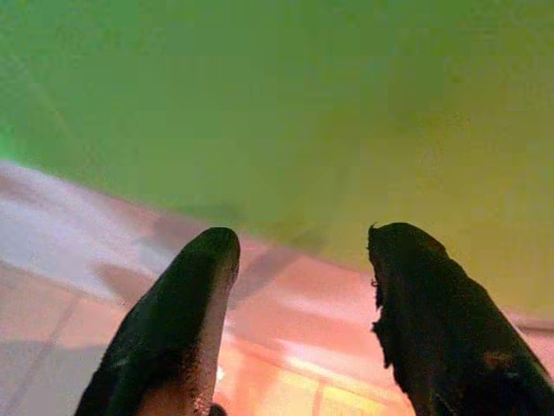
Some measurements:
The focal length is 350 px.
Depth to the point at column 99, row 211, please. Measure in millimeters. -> ~211 millimeters.
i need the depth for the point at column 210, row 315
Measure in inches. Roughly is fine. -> ~3 inches.
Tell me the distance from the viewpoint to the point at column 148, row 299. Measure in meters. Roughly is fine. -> ~0.07 meters.
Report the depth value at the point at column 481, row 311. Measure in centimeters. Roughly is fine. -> ~6 centimeters.
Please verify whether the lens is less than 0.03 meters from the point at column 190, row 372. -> No.
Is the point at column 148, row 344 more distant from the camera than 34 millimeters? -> Yes.
